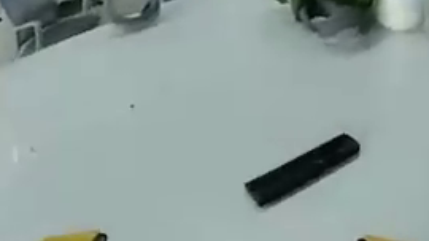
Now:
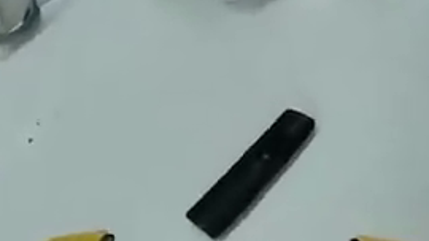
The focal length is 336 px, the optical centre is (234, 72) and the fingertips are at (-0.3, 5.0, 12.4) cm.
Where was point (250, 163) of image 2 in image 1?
[304, 161]
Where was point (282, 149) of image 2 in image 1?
[331, 159]
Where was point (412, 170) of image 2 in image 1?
[425, 199]
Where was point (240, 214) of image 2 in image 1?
[287, 194]
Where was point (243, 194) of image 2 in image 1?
[294, 181]
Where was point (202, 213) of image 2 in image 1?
[258, 186]
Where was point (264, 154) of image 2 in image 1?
[318, 159]
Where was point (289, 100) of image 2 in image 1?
[348, 126]
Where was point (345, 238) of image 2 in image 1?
[358, 232]
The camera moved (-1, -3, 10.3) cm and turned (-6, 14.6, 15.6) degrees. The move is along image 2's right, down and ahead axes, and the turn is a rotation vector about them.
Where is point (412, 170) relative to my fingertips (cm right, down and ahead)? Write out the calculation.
In image 1: (425, 199)
Lens distortion: too large to triangulate
Estimated depth ~ 26.0 cm
Right of the camera ~ 15.8 cm
Down from the camera ~ 8.7 cm
Offset = (right, down, depth) - fingertips = (15.8, 8.7, 26.0) - (-0.3, 5.0, 12.4) = (16.1, 3.7, 13.6) cm
Would the fingertips close on that exact spot? no
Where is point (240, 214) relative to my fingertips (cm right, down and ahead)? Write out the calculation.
In image 1: (287, 194)
Lens distortion: large, but it has little effect on this depth
Corrected for the turn = (287, 194) rotated by (6, -14.6, -15.6) degrees = (226, 148)
Shift in y = 148 - 214 = -66 px
Pixels from centre = 148 - 72 = 76 px
Depth = (focal length * move down - pixels from centre * move ahead) / shift = (336 * (-3) - 76 * 10.3) / (-66) = (-1008 - 782.8) / (-66) = -1790.8 / (-66) = 27.1 cm
Right of the camera ~ 0.5 cm
Down from the camera ~ 12.3 cm
Offset = (right, down, depth) - fingertips = (0.5, 12.3, 27.1) - (-0.3, 5.0, 12.4) = (0.8, 7.3, 14.7) cm
Would the fingertips close on that exact spot? no
